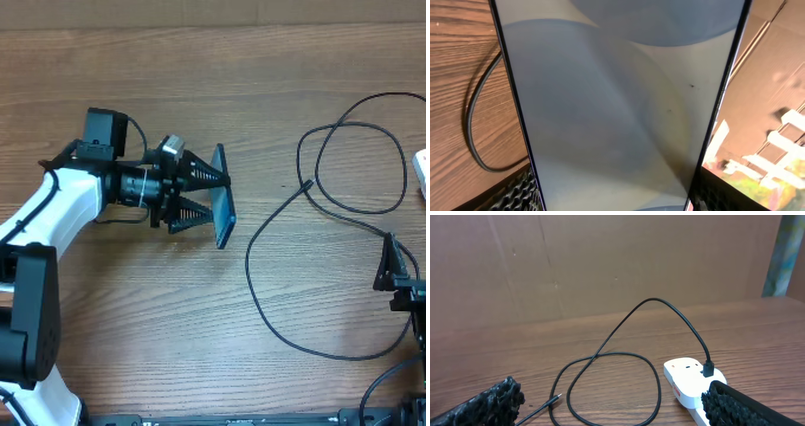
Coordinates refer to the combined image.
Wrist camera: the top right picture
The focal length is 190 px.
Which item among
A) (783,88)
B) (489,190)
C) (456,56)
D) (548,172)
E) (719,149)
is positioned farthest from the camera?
(719,149)

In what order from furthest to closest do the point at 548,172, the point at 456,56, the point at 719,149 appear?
the point at 719,149 > the point at 456,56 > the point at 548,172

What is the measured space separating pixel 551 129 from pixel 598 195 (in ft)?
0.137

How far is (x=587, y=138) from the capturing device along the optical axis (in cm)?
7.7

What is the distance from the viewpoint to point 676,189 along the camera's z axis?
89 millimetres

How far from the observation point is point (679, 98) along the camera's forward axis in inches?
2.68

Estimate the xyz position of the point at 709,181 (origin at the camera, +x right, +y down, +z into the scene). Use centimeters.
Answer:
(3.7, 3.0, 7.7)

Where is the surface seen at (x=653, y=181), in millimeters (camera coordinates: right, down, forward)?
(16, 34, 87)

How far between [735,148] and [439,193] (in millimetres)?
1063

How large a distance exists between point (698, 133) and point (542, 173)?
0.070m

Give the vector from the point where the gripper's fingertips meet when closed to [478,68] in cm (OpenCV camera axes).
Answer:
(-12.2, -6.7, 7.1)

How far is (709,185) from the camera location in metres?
0.076

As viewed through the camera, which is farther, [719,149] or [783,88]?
[719,149]

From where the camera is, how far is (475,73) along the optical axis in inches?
6.51

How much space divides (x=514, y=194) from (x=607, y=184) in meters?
0.038

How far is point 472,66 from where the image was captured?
0.527ft

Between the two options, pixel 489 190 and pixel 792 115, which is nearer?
pixel 489 190

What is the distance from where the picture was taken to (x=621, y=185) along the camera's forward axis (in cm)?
8.9

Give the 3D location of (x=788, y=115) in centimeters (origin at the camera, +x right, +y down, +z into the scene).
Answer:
(72.6, 4.1, 79.9)

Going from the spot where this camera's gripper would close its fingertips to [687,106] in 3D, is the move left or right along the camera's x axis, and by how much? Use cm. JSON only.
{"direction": "right", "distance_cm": 2.6}

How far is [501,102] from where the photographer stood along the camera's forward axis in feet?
0.705

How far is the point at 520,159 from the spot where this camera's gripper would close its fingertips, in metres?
0.289

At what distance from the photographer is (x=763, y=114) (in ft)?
2.704

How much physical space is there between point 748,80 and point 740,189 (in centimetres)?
61.1

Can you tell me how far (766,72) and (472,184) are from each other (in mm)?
966

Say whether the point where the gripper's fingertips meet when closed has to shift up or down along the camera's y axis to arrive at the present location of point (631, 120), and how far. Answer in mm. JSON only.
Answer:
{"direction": "up", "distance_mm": 28}

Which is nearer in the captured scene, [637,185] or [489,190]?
[489,190]
